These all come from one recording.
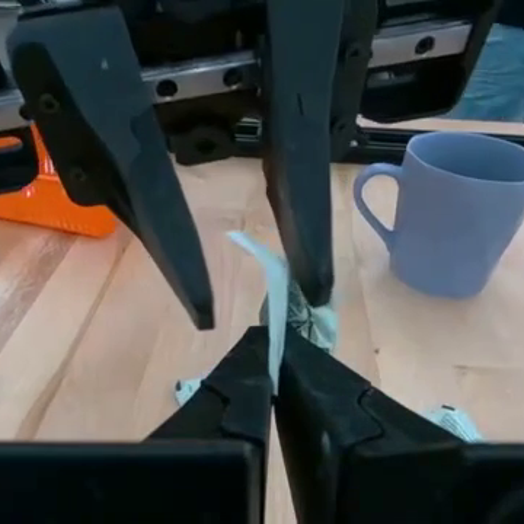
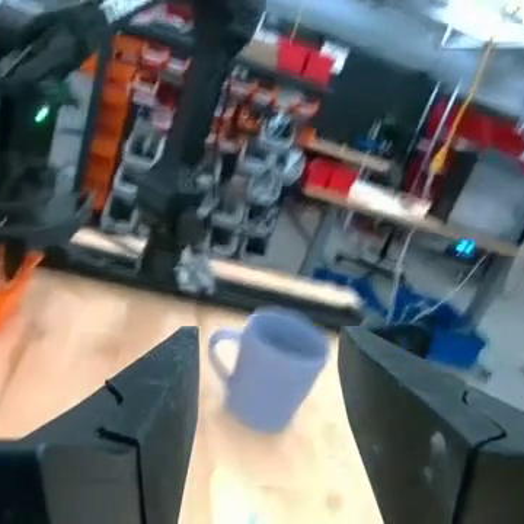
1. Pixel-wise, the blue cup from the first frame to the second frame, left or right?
left
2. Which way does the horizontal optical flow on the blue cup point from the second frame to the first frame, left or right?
right
